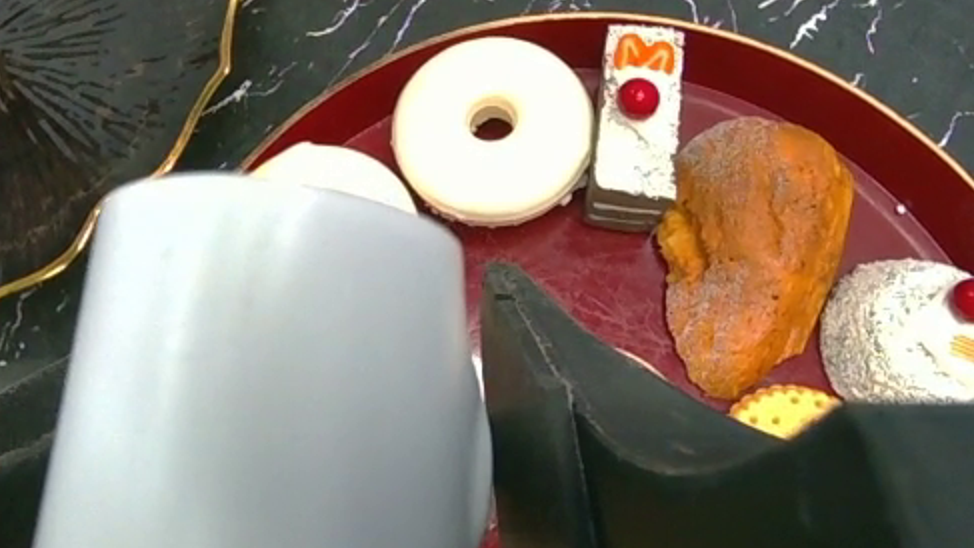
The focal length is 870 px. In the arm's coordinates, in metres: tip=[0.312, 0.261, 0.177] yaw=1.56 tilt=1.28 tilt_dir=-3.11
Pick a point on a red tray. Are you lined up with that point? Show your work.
Red tray: at (935, 215)
Where the gripper would land, going straight down: (431, 415)
Gap right in the image ≈ 0.172 m
Gap up in the image ≈ 0.060 m
Image right, in the arm's axes = (cos(yaw), sin(yaw)) = (cos(1.56), sin(1.56)) = (0.011, 1.000)
Image up, in the arm's axes = (-sin(yaw), cos(yaw)) = (-1.000, 0.011)
Move = gap right × image right + gap up × image up = 0.172 × (0.011, 1.000) + 0.060 × (-1.000, 0.011) = (-0.058, 0.173) m
Goal = tip + move = (0.312, 0.261) + (-0.058, 0.173) = (0.254, 0.434) m
Length of the move = √((-0.058)² + 0.173²) = 0.182 m
Lined up (within 0.02 m)? 0.182 ≥ 0.02, so no
